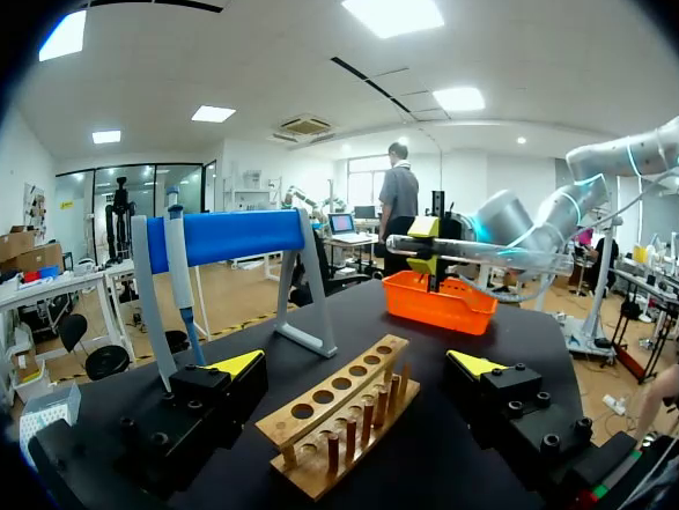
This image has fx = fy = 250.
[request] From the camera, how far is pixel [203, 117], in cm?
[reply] approximately 295.0 cm
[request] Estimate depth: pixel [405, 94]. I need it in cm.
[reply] approximately 263.3 cm
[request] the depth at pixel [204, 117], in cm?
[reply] approximately 296.8 cm
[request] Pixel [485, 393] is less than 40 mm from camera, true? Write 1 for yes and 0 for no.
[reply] 0
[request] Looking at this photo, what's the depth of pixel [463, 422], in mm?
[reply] approximately 249 mm
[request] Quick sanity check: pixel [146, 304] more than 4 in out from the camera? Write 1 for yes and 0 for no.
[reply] 1
